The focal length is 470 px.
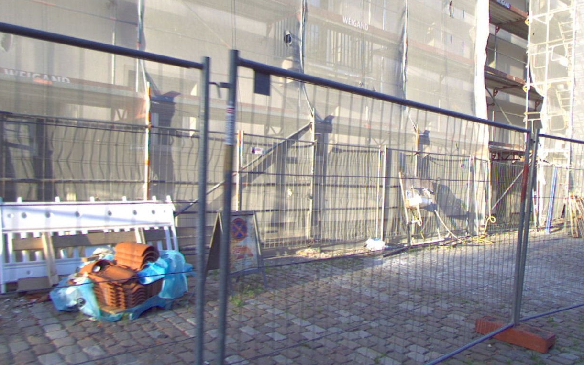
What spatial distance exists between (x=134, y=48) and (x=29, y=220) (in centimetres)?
453

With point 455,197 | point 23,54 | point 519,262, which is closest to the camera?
point 23,54

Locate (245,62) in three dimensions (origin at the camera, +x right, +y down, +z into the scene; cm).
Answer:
(-20, -50, 205)

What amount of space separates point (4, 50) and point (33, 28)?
6.47 metres

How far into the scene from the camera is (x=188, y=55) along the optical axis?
2095 millimetres

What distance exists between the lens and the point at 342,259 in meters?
7.79

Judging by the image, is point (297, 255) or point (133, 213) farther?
point (297, 255)

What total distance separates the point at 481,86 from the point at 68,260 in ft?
35.6

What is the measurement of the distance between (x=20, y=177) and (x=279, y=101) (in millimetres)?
5711

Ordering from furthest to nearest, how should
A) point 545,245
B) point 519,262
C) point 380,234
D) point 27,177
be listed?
point 545,245, point 380,234, point 519,262, point 27,177

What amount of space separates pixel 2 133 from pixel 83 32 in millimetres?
6922

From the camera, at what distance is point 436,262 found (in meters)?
8.29

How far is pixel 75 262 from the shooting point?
223 inches

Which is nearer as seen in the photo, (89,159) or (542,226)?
(89,159)

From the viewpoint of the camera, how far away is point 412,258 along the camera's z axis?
853 cm

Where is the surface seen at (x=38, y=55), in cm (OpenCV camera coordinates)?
(-390, -188, 735)

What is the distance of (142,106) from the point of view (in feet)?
25.4

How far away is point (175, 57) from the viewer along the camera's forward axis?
81.0 inches

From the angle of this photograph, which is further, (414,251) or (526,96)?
(526,96)

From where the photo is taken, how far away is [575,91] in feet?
44.8

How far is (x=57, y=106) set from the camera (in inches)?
321

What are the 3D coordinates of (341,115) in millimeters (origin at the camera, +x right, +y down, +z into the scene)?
(978, -1284, 9405)

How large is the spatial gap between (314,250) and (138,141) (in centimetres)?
373
